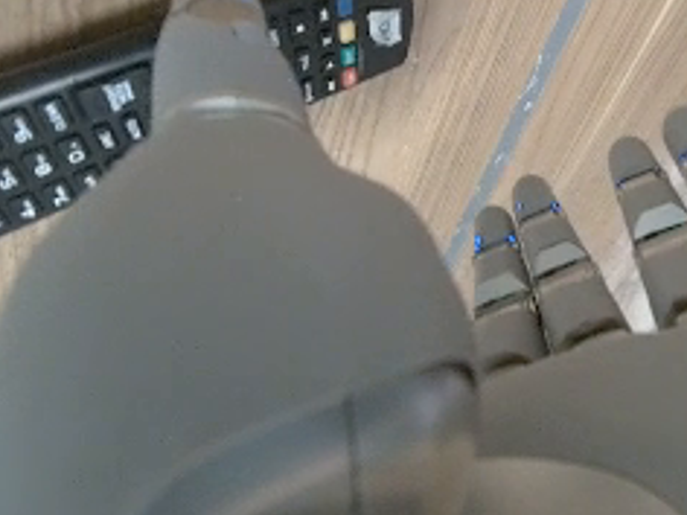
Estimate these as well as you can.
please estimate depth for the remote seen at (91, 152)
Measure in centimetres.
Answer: 21 cm
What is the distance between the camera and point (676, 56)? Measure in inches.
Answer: 16 in
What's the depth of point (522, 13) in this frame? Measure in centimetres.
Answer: 29 cm
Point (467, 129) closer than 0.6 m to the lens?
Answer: Yes
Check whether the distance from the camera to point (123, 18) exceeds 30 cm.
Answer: No
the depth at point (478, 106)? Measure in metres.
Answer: 0.33 m
